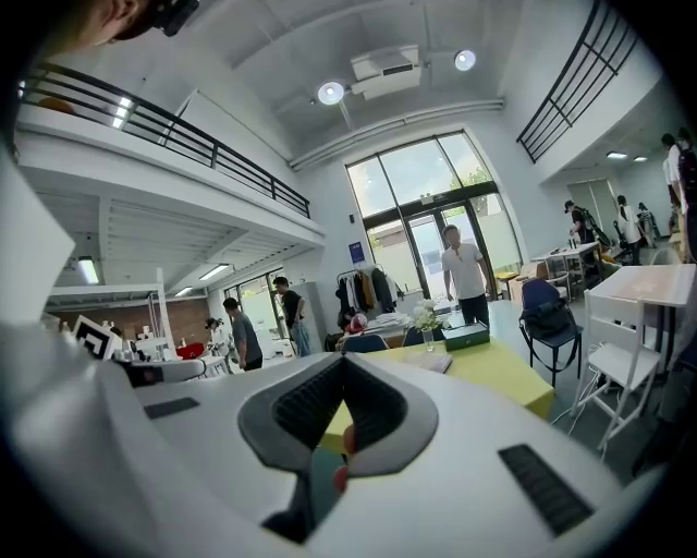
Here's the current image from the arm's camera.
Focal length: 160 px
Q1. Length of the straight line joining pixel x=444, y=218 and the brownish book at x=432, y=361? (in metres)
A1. Best guess: 3.685 metres.

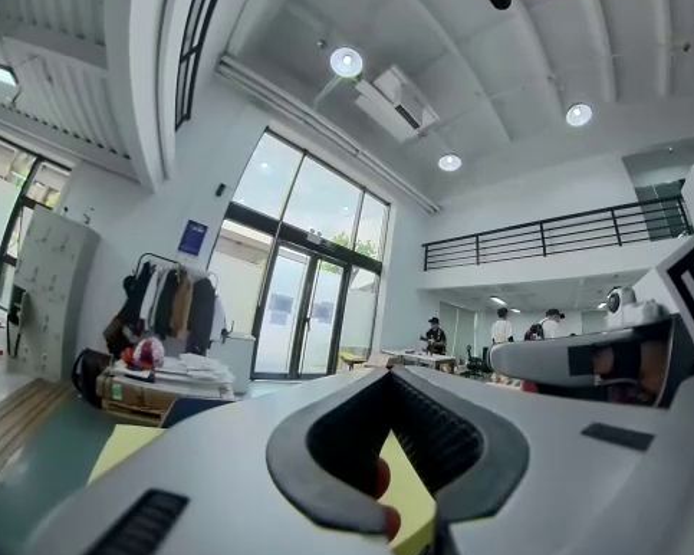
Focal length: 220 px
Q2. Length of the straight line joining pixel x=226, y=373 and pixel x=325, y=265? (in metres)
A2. Best guess: 2.709 metres.

